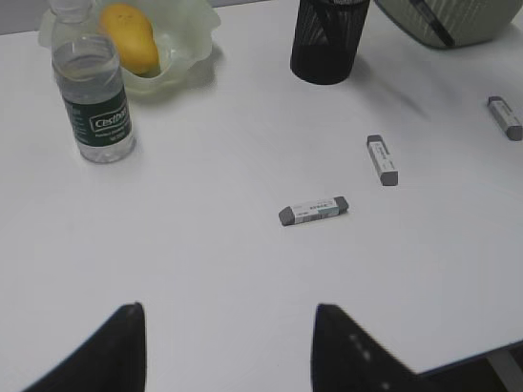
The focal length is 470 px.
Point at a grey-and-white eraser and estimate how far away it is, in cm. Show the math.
Location: (324, 209)
Edge pixels: (280, 217), (347, 204)
Size in pixels = √((347 − 280)² + (217 − 204)²) = 68 px
Physical size ≈ 6.5 cm
Distance = focal length × physical size ÷ size in pixels = 470 × 6.5 ÷ 68 = 44.9 cm
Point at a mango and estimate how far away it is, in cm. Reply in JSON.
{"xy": [127, 26], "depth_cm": 55.8}
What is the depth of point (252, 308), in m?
0.380
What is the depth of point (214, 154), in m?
0.496
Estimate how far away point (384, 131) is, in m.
0.523
